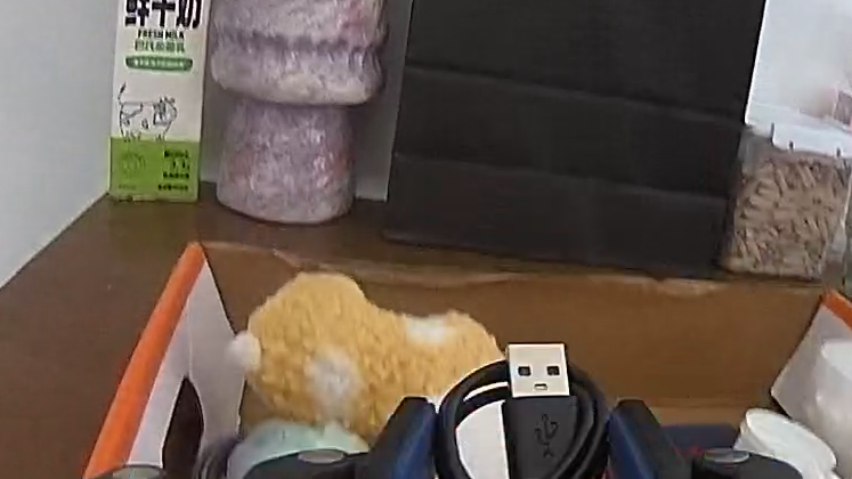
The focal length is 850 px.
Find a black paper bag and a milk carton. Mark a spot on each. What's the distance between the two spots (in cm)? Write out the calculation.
Black paper bag: pixel (589, 53), depth: about 59.7 cm
Milk carton: pixel (157, 53), depth: about 57.9 cm
Offset in the image plane: about 31.5 cm
Depth offset = 59.7 - 57.9 = 1.8 cm
Distance = sqrt(offset in the image plane^2 + depth offset^2) = sqrt(31.5^2 + 1.8^2) = 31.6 cm
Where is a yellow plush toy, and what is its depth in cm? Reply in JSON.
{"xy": [363, 355], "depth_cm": 28.9}
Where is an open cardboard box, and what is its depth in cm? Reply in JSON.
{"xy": [646, 321], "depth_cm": 41.7}
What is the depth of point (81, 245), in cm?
51.3
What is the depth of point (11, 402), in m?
0.332
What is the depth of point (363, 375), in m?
0.286
